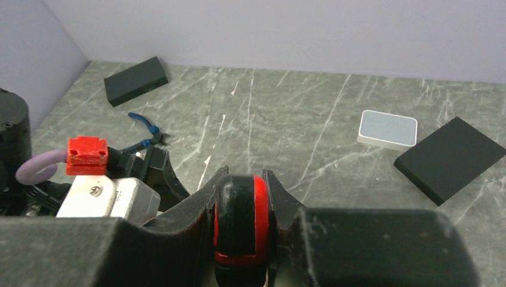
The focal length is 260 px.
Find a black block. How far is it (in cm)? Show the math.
Position in the image: (452, 156)
Endpoints: (431, 134), (469, 182)
Size in pixels = √((469 - 431)² + (182 - 134)²) = 61 px
True size ≈ 10.2 cm
Depth = focal length · true size / size in pixels = 260 · 10.2 / 61 = 43.5 cm
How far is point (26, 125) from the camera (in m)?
0.164
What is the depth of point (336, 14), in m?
0.522
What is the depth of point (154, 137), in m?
0.582
